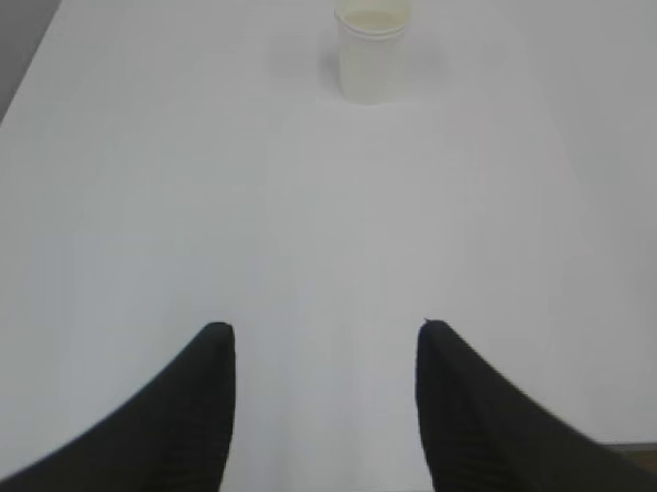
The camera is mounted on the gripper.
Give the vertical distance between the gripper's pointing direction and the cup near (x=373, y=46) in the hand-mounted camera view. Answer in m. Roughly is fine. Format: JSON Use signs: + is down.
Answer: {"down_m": -0.04}
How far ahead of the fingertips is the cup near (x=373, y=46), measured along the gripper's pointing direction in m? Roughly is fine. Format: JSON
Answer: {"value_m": 0.40}
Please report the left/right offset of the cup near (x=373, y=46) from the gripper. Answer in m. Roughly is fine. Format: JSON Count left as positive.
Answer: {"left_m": -0.04}
